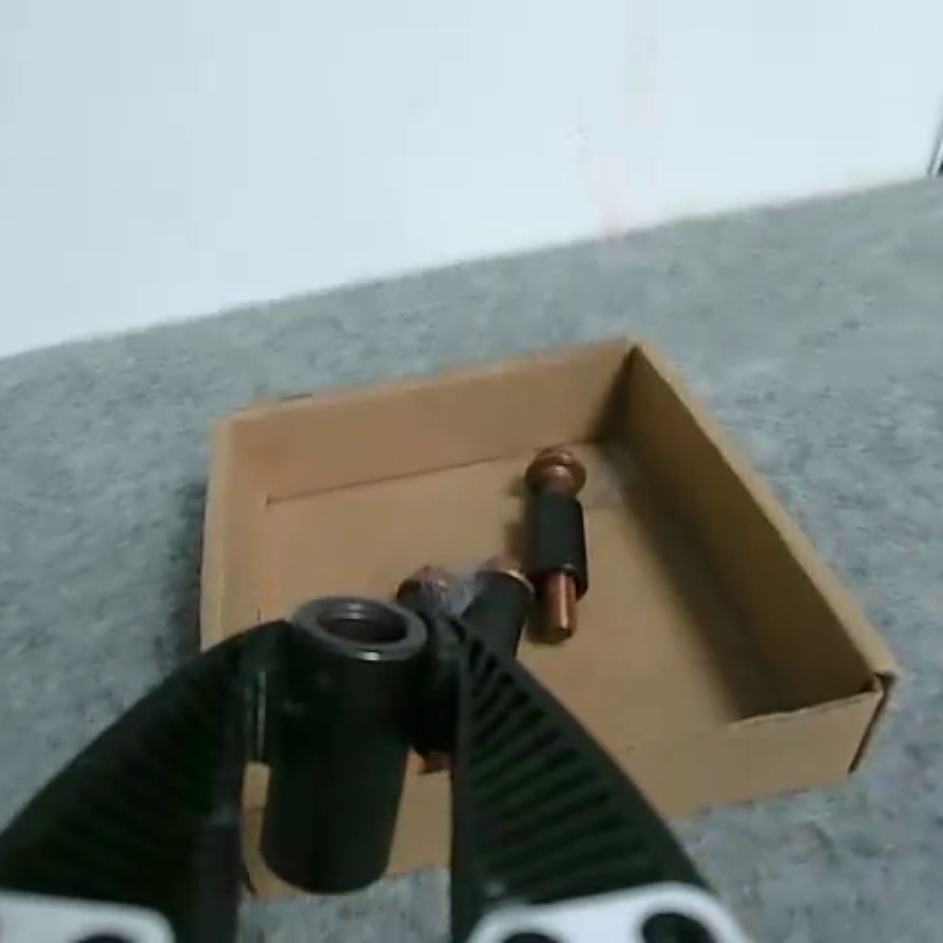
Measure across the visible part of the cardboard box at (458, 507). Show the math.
True span: about 20.4 cm
Endpoints: (223, 421), (894, 666)
Span in the image = sqrt((894 - 223)^2 + (666 - 421)^2) = 714 px
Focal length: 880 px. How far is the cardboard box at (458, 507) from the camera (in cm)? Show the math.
Depth = focal length * true span / span in the image = 880 * 20.4 / 714 = 25.1 cm
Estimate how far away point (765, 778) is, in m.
0.204
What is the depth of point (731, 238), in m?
0.447
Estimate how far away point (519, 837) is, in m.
0.084
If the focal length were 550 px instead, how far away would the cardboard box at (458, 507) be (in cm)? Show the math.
Depth = focal length * true span / span in the image = 550 * 20.4 / 714 = 15.7 cm
